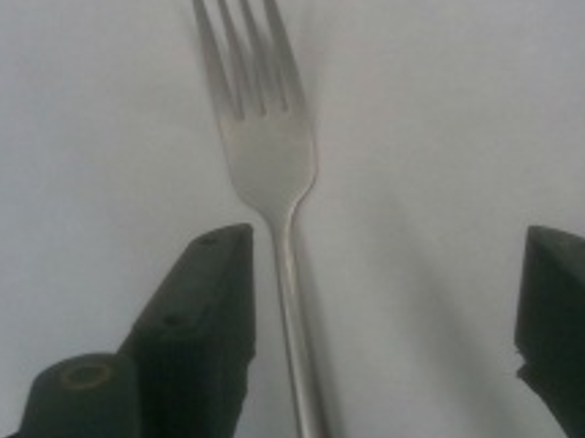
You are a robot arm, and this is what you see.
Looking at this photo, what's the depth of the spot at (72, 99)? 17.0 cm
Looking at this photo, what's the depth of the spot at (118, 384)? 6.7 cm
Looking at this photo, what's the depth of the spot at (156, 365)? 7.2 cm
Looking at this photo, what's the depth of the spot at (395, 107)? 15.5 cm
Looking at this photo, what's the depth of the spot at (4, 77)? 17.4 cm
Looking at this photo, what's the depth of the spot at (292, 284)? 15.4 cm
